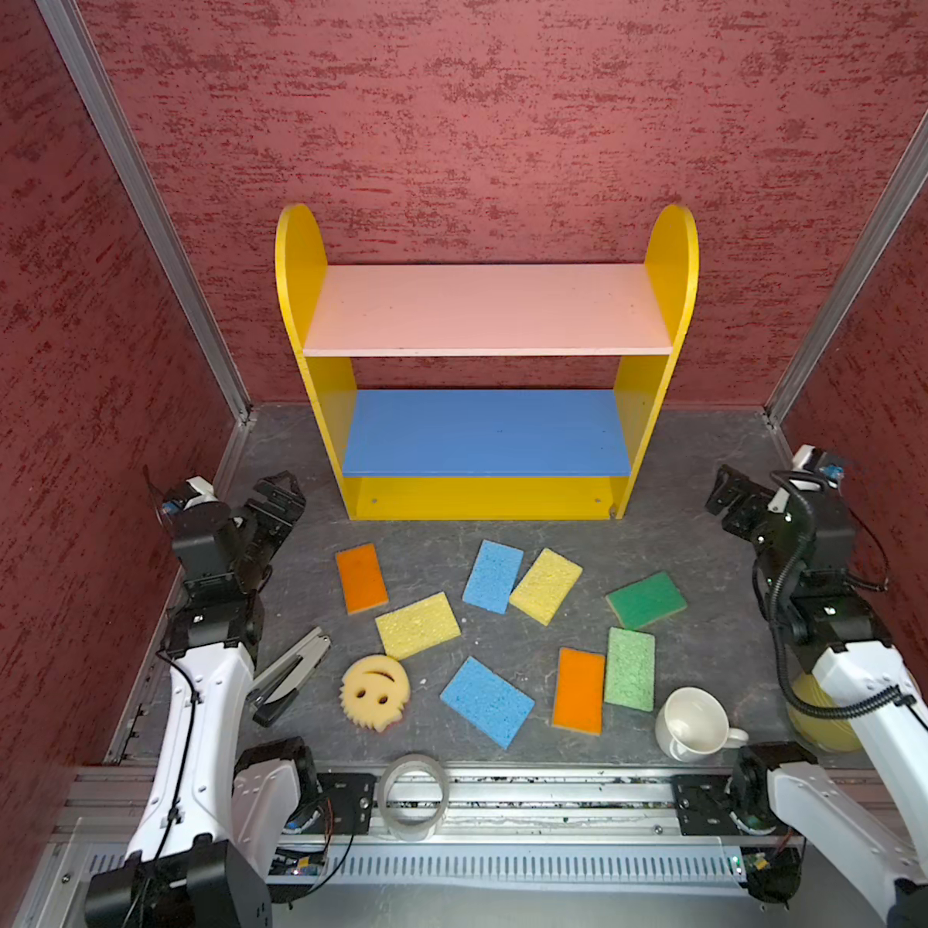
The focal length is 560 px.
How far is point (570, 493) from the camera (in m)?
1.078
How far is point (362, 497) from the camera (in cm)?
106.7
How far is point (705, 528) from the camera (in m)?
1.057
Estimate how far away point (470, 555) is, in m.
1.000
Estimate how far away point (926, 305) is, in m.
0.865
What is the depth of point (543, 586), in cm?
94.8
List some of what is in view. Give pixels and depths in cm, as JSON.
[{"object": "white ceramic mug", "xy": [690, 721], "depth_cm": 81.7}, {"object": "orange sponge", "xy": [579, 683], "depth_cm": 85.0}, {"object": "yellow smiley face sponge", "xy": [378, 681], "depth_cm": 82.7}]
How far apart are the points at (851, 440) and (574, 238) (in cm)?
63.2
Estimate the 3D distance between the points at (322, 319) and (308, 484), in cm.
42.0
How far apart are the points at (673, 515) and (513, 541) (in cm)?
31.5
